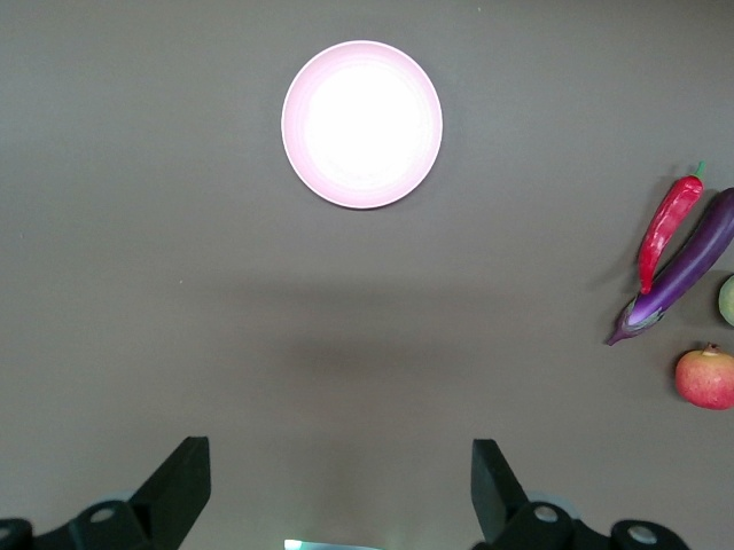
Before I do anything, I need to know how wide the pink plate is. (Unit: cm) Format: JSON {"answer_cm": 19.8}
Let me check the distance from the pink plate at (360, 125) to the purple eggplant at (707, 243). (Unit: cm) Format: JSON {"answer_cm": 46.4}
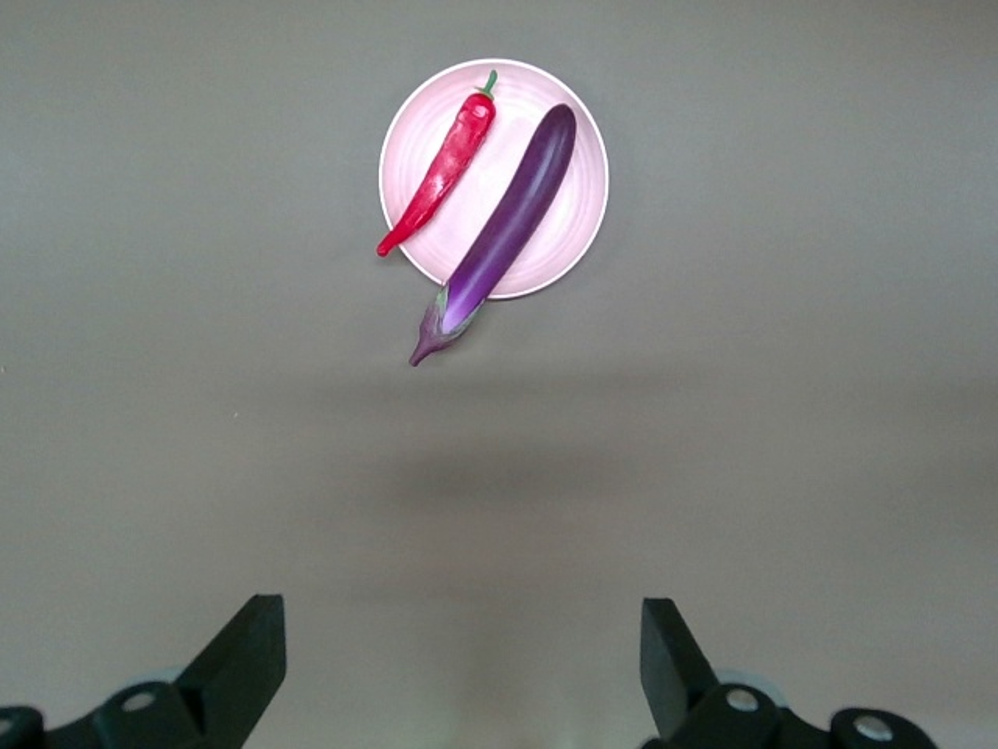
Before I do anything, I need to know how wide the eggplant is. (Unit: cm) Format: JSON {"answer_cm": 3.6}
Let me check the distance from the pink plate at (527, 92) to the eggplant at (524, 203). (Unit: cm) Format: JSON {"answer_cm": 9.8}
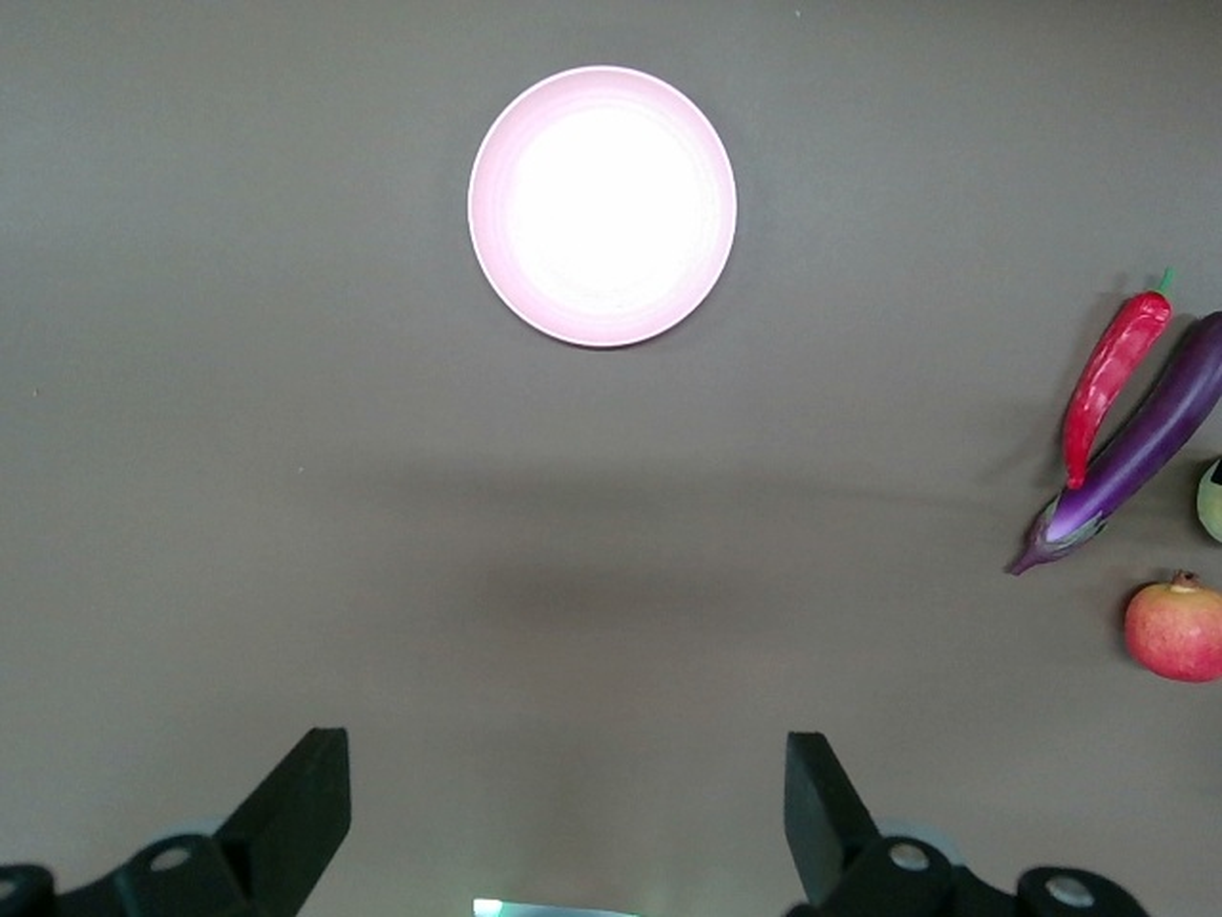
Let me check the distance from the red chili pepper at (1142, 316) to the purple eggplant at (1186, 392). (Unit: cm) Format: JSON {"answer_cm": 6.7}
